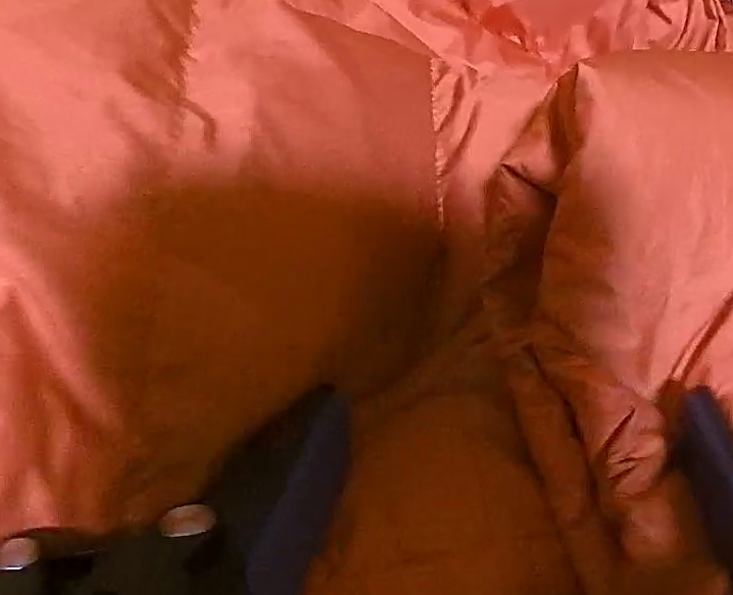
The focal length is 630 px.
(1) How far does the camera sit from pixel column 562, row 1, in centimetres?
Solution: Approximately 20.5 centimetres
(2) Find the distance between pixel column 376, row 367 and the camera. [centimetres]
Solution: Approximately 15.0 centimetres
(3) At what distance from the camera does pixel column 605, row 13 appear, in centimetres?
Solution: Approximately 20.3 centimetres
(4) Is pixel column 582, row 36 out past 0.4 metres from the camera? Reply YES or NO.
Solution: NO
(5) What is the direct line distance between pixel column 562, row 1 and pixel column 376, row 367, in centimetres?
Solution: Approximately 15.2 centimetres
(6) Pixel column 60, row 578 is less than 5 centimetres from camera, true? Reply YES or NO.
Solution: NO
